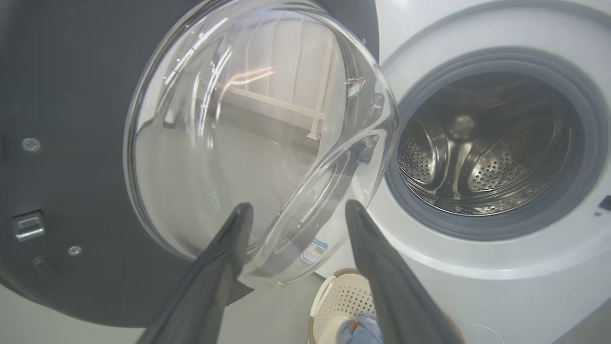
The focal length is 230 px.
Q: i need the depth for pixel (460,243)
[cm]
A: Looks like 46.5 cm.
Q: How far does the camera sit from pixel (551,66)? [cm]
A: Looks like 31.5 cm.
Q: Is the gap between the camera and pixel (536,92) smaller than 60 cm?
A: yes
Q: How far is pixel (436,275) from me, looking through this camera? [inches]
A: About 19.3 in from the camera.
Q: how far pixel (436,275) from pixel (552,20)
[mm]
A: The distance is about 475 mm.
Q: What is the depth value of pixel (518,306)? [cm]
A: It's roughly 44.1 cm from the lens.
